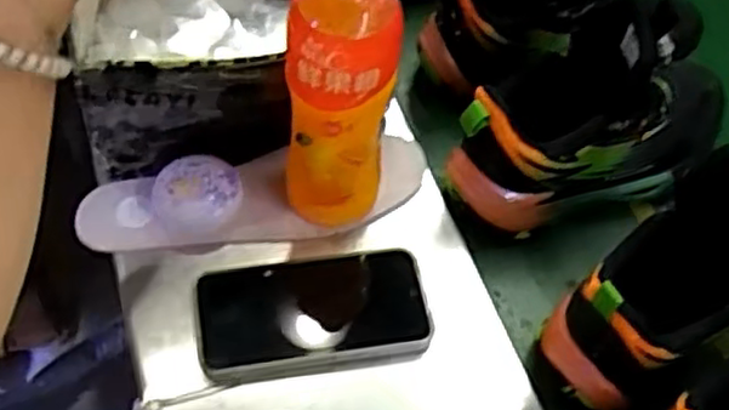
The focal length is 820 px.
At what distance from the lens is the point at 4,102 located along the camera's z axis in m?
0.404

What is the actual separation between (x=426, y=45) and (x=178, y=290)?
0.961 feet

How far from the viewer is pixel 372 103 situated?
19.05 inches

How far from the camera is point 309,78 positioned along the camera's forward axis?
1.530ft

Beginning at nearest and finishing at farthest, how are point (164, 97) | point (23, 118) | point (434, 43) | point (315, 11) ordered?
point (23, 118) → point (315, 11) → point (164, 97) → point (434, 43)

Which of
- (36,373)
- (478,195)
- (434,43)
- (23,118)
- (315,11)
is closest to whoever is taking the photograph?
(23,118)

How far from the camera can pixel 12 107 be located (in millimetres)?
407

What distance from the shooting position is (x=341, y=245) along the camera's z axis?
0.588 metres

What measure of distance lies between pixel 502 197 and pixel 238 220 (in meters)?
0.191

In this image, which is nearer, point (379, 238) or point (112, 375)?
point (379, 238)

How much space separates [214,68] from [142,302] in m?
0.159

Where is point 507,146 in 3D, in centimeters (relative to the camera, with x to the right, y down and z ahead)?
(9.8, -4.0, 56.0)

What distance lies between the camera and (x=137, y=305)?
534mm

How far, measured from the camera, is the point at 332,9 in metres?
0.453

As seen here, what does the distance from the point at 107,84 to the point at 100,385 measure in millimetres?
639

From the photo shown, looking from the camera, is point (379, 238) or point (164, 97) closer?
point (164, 97)

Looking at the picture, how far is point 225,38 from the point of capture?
622 millimetres

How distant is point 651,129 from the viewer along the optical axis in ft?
1.983

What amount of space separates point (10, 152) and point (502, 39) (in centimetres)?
37.8

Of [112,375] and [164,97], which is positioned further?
[112,375]

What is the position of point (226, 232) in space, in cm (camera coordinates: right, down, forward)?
(-9.6, 1.9, 56.9)

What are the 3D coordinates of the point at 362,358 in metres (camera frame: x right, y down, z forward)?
(-0.002, 0.097, 0.521)

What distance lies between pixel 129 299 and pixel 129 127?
4.51 inches
